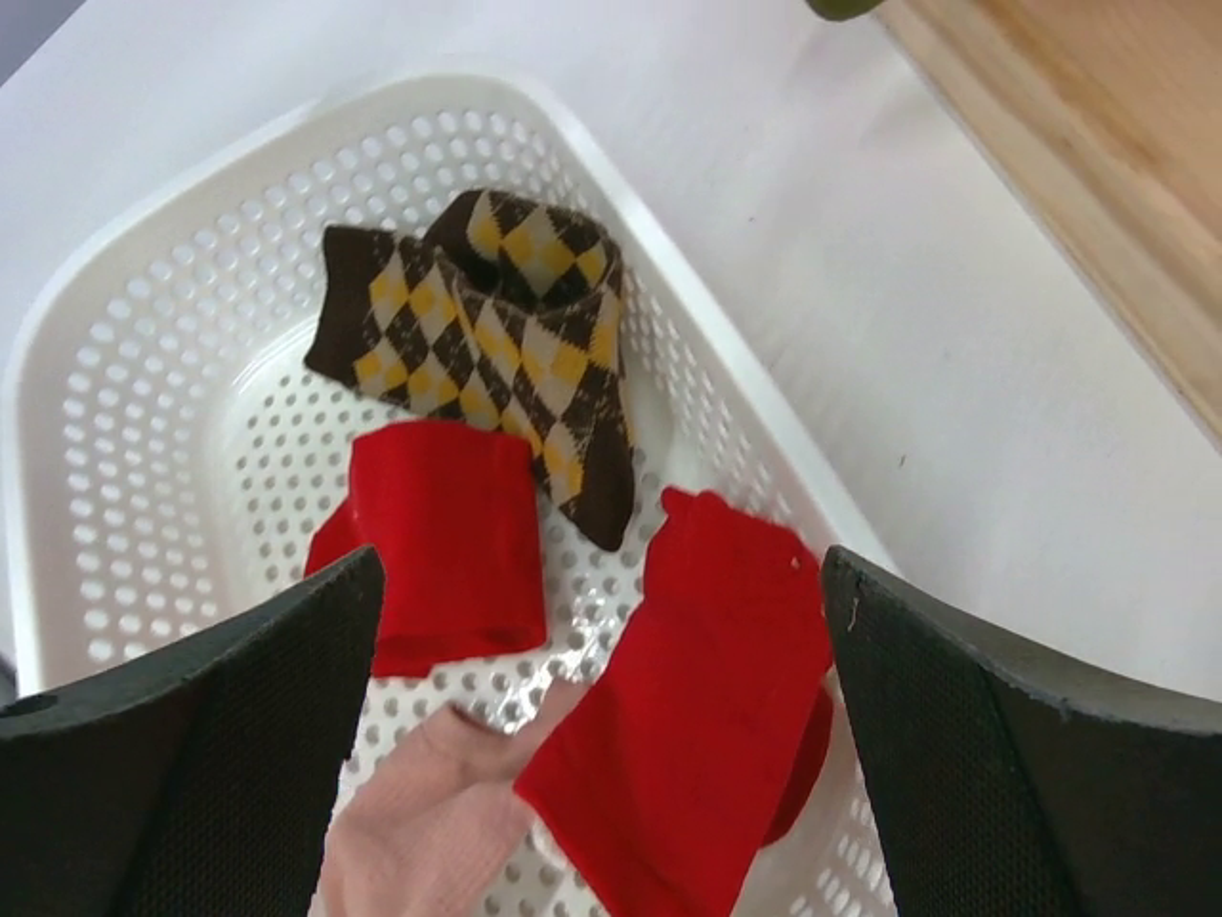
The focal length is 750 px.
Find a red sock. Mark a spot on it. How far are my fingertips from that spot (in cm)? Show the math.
Where the fingertips would meet: pixel (598, 564), depth ≈ 14.9 cm
Red sock: pixel (440, 488), depth ≈ 26.1 cm
Forward = object depth - fingertip depth = 26.1 - 14.9 = 11.2 cm
Right of the fingertips ≈ -5.7 cm
Down from the fingertips ≈ -1.1 cm
Straight-line distance = √(forward² + right² + down²) = √(11.2² + (-5.7)² + (-1.1)²) = 12.6 cm
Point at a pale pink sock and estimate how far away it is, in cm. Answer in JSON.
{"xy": [426, 835], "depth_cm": 23.3}
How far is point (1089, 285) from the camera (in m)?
0.288
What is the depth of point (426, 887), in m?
0.222
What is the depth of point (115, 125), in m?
0.476
